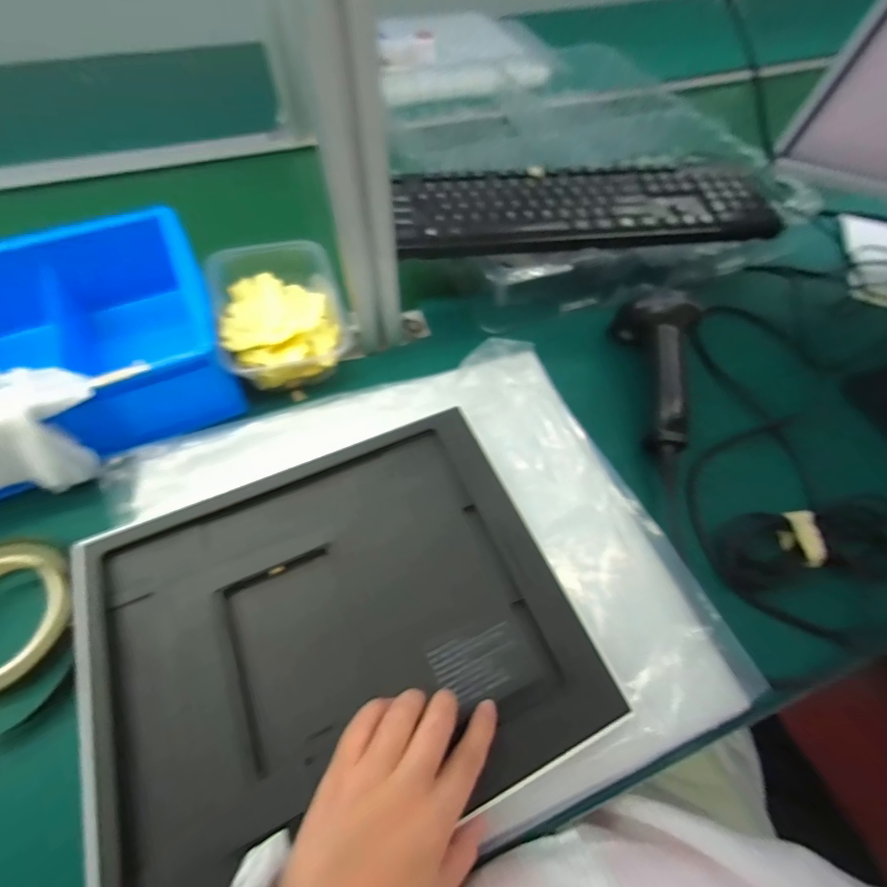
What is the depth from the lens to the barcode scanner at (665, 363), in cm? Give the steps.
Edge pixels: (670, 291), (653, 452)
Physical size across the line of sight ~ 15.4 cm
Size in the image = sqrt((670 - 653)**2 + (452 - 291)**2) = 162 px
Focal length ~ 410 px
Distance from the camera = focal length * physical size / size in the image = 410 * 15.4 / 162 = 39.0 cm
